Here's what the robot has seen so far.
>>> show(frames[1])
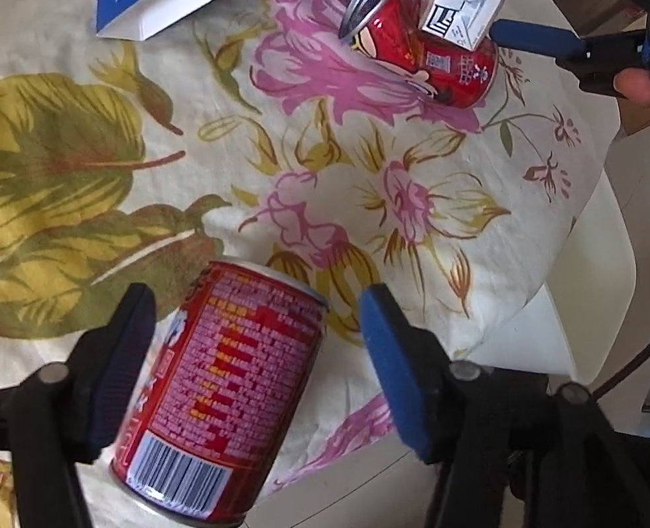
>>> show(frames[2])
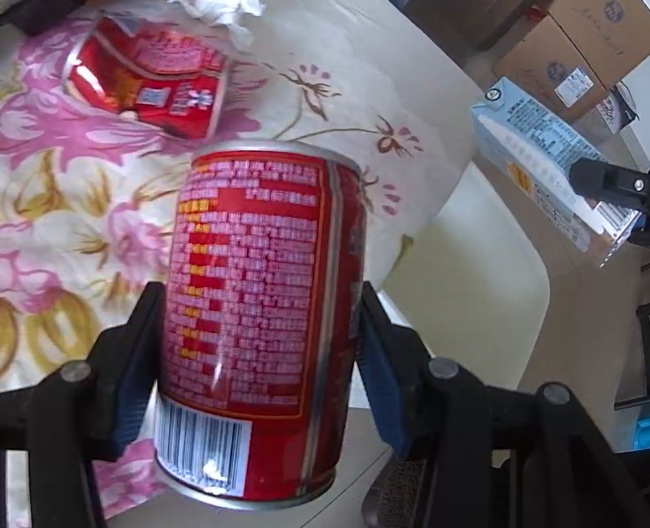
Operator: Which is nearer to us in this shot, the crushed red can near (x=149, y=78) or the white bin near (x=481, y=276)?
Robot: the crushed red can
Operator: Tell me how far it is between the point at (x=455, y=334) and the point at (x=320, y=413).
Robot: 374 mm
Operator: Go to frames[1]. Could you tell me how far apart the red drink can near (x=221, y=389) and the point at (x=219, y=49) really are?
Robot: 156 mm
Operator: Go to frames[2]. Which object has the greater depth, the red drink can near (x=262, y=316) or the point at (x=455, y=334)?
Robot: the point at (x=455, y=334)
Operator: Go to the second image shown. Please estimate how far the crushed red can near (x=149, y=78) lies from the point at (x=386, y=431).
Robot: 188 mm
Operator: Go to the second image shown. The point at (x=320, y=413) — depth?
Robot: 96 mm
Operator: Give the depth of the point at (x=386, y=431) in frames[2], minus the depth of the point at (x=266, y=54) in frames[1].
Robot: -98 mm
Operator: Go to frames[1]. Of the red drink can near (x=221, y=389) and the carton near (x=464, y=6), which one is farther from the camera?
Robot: the carton
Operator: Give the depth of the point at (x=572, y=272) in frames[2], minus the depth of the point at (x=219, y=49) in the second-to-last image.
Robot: 847 mm
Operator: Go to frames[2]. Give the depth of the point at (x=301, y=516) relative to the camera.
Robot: 475 mm
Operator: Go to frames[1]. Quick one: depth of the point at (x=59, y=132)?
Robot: 138 mm
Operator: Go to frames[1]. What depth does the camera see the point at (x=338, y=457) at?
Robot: 190 mm
